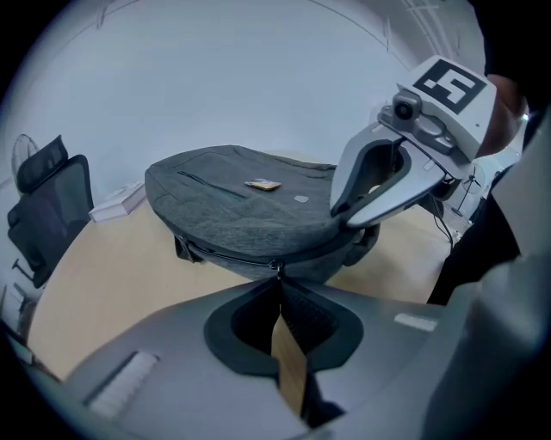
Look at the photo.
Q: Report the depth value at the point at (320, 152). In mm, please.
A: Somewhere near 1016 mm.
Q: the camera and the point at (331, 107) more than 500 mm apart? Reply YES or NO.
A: YES.
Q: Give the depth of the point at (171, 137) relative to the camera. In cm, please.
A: About 60.1 cm.
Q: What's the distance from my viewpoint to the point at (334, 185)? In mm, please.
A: About 119 mm.
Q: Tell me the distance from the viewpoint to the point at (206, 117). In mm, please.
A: It's roughly 614 mm from the lens.
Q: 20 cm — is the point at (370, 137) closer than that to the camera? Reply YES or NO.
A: YES.
